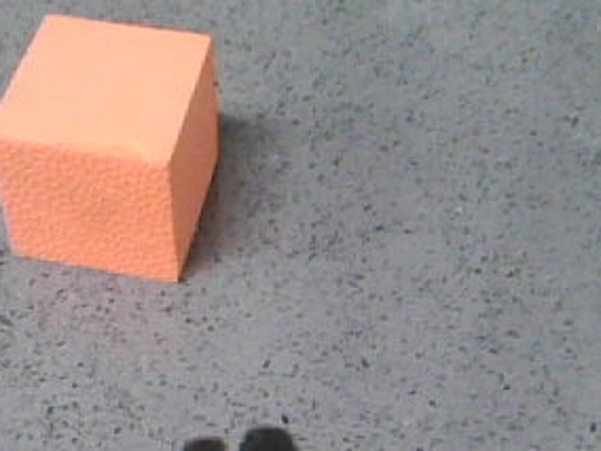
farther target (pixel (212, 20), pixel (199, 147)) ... pixel (212, 20)
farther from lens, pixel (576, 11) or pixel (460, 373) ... pixel (576, 11)
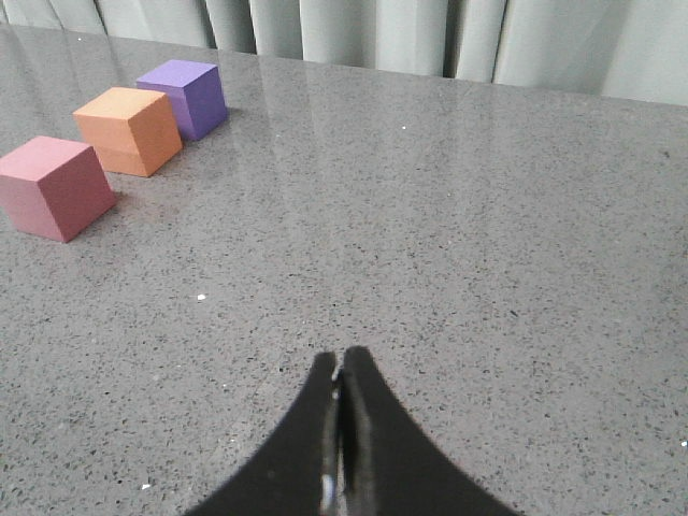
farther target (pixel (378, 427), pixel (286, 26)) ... pixel (286, 26)
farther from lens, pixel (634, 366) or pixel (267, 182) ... pixel (267, 182)
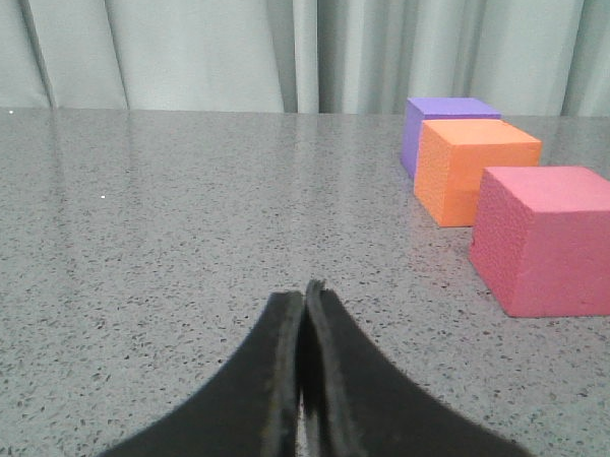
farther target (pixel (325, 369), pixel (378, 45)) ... pixel (378, 45)
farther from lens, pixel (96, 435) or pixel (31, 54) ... pixel (31, 54)
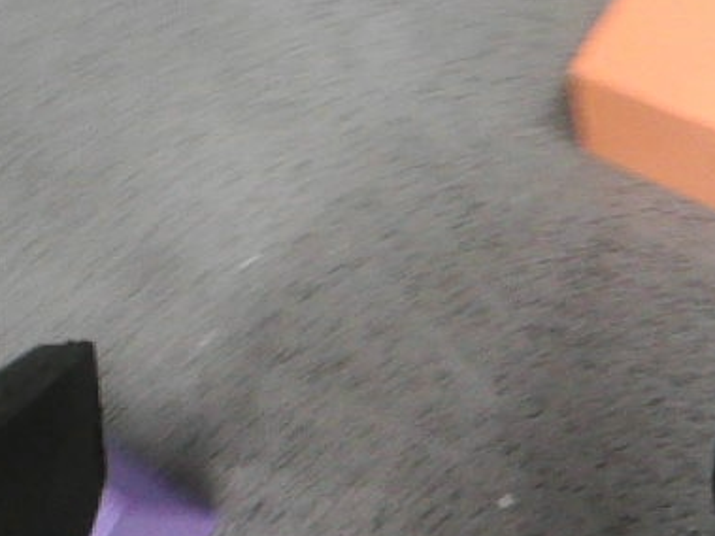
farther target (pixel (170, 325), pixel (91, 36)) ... pixel (91, 36)
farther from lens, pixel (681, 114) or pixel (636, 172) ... pixel (636, 172)
